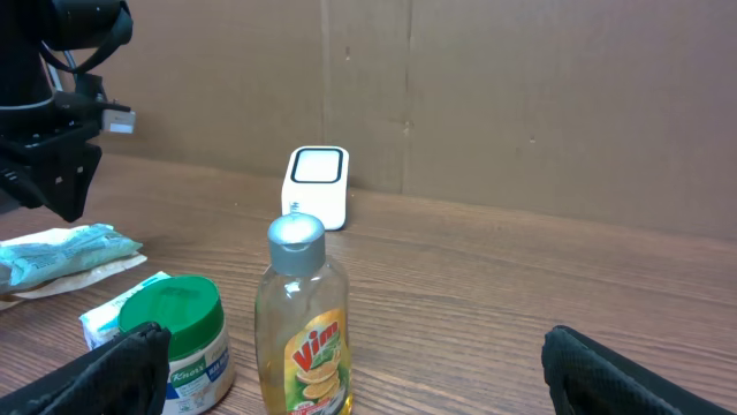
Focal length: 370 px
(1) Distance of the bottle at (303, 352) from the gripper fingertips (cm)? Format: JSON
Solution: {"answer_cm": 13.3}
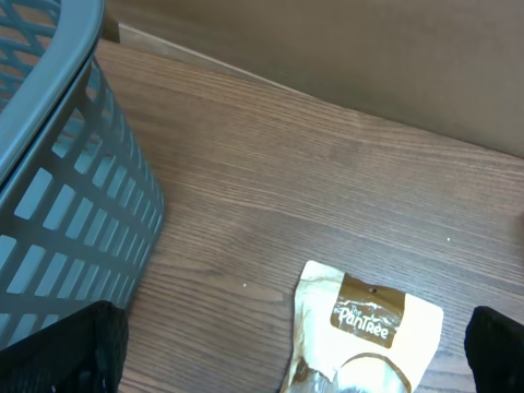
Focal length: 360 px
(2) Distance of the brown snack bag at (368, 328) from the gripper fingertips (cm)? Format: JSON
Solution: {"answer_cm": 28.9}
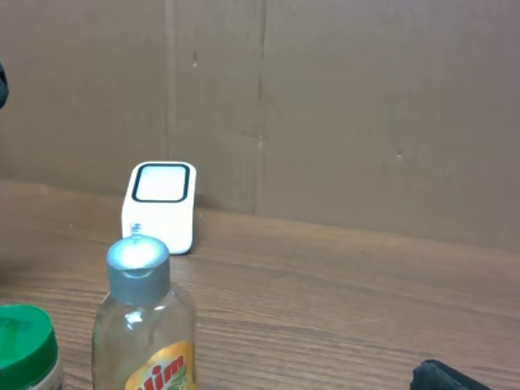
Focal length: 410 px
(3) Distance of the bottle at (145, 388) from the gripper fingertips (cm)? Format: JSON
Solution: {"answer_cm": 13.2}
